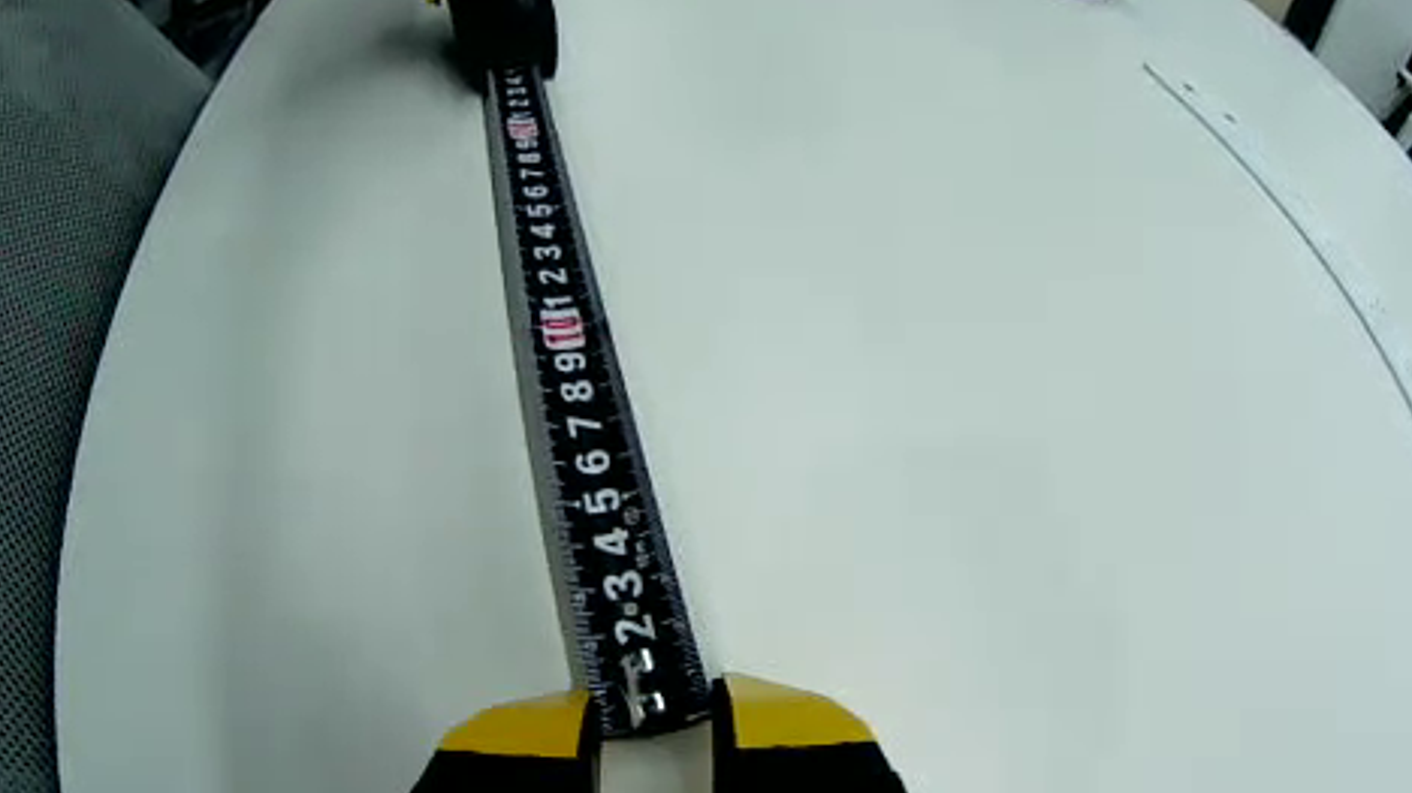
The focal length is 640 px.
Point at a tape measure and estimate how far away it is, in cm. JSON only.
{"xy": [607, 553], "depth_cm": 13.3}
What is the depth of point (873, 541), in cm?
14.4
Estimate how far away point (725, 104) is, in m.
0.242
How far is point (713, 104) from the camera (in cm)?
24.2
